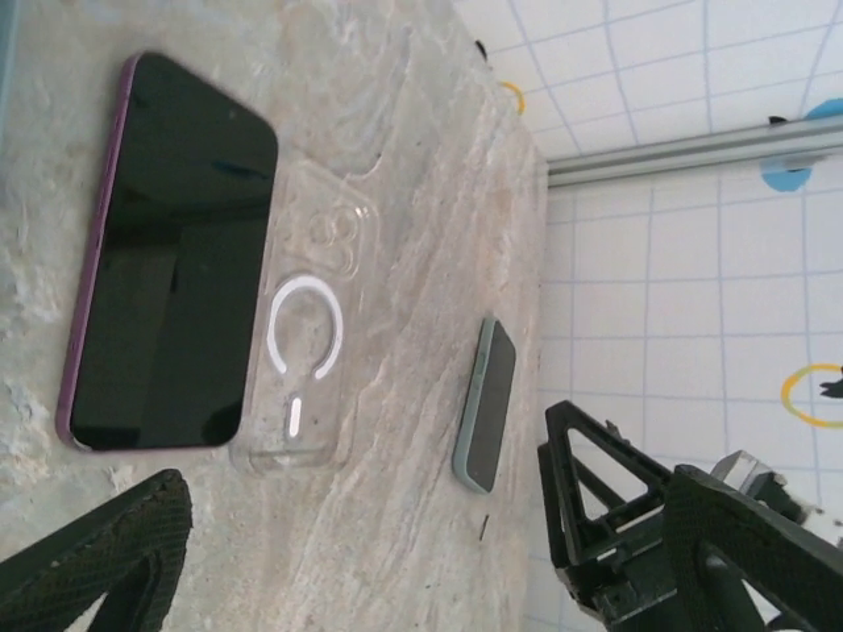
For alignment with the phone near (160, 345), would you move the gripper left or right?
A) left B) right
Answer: A
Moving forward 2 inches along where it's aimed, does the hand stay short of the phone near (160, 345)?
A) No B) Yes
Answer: B
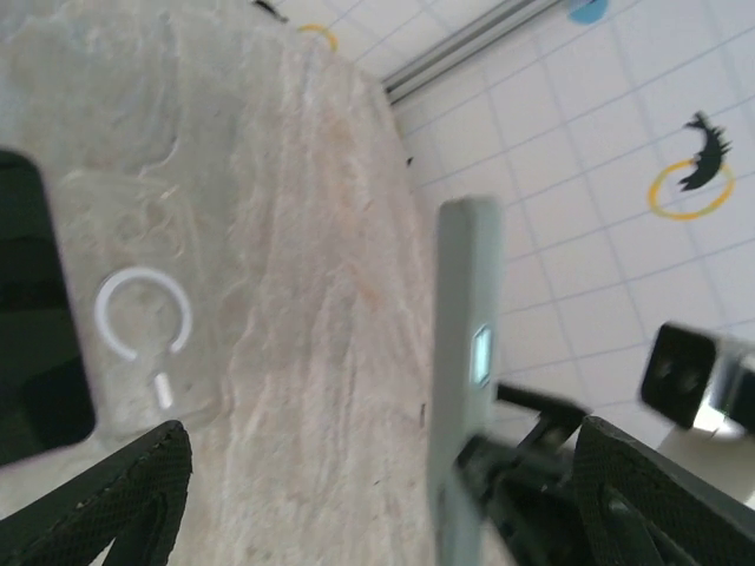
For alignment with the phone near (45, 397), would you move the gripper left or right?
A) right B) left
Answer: B
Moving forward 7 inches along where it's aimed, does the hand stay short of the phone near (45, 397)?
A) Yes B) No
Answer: B
